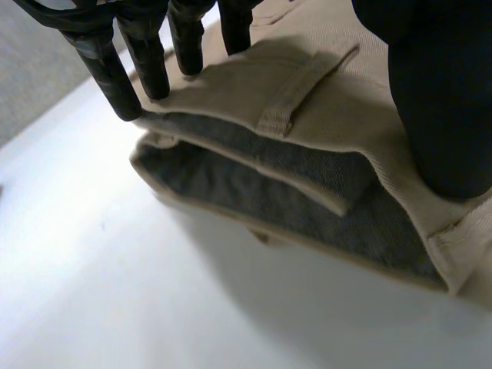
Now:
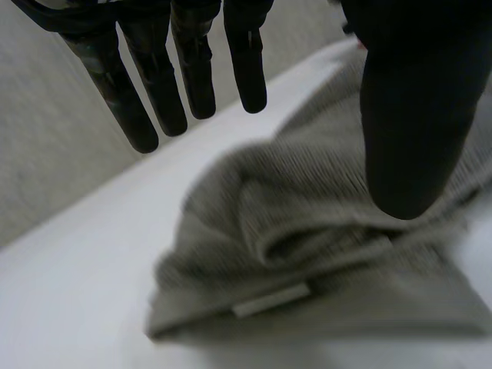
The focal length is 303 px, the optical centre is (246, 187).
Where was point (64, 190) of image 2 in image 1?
[27, 100]
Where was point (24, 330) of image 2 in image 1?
[6, 220]
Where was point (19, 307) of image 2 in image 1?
[0, 205]
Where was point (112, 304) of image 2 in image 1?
[82, 188]
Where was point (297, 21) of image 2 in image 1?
out of view
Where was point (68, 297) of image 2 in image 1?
[42, 190]
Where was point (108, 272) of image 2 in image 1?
[77, 164]
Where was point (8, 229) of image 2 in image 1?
out of view
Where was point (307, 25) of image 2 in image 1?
out of view
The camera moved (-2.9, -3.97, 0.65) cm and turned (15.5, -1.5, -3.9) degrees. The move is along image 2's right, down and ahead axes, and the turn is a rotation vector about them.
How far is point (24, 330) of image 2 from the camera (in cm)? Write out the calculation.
Same point in image 1: (6, 220)
Lens distortion: small
Without the rotation = (6, 220) rotated by (-15.5, 1.5, 3.9) degrees = (0, 288)
Parallax in y = 288 - 330 = -42 px
Pixels from centre = 288 - 187 = 101 px
Depth = (focal length · move down - pixels from centre · move ahead) / parallax = (303 · (-3.97) - 101 · 0.65) / (-42) = (-1202.91 - 65.65) / (-42) = -1268.56 / (-42) = 30.2 cm
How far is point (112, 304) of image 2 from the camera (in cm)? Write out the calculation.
Same point in image 1: (82, 188)
Lens distortion: small
Without the rotation = (82, 188) rotated by (-15.5, 1.5, 3.9) degrees = (84, 260)
Parallax in y = 260 - 304 = -44 px
Pixels from centre = 260 - 187 = 73 px
Depth = (focal length · move down - pixels from centre · move ahead) / parallax = (303 · (-3.97) - 73 · 0.65) / (-44) = (-1202.91 - 47.45) / (-44) = -1250.36 / (-44) = 28.4 cm
